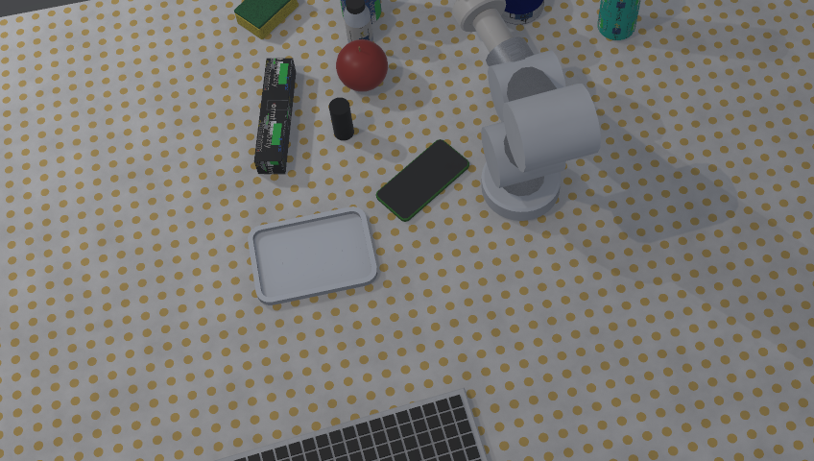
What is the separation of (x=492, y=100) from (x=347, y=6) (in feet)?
0.895

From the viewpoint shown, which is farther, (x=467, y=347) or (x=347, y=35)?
(x=347, y=35)

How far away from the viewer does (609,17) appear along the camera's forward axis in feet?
5.943

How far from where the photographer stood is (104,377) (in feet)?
5.343

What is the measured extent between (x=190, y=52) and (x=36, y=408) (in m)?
0.638

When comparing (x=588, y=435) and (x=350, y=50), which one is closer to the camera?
(x=588, y=435)

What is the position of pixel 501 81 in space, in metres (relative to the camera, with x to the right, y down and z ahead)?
(0.142, -0.224, 1.711)

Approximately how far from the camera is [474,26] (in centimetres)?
179.7

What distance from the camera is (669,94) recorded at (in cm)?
180.4

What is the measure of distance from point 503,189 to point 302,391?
0.419 meters

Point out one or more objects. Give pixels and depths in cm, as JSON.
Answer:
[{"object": "box", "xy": [275, 116], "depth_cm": 177.8}, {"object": "bottle", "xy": [357, 21], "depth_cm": 181.7}]

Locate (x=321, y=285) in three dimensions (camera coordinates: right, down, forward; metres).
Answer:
(-0.126, 0.081, 1.675)

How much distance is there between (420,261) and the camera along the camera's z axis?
168.8 cm

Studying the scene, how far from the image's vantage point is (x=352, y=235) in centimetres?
171.2

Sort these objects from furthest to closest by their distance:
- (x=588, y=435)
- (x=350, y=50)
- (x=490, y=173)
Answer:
(x=350, y=50), (x=490, y=173), (x=588, y=435)

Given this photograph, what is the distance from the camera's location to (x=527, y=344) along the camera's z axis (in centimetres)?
161.7

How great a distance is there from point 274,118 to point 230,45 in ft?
0.655

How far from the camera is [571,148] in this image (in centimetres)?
140.5
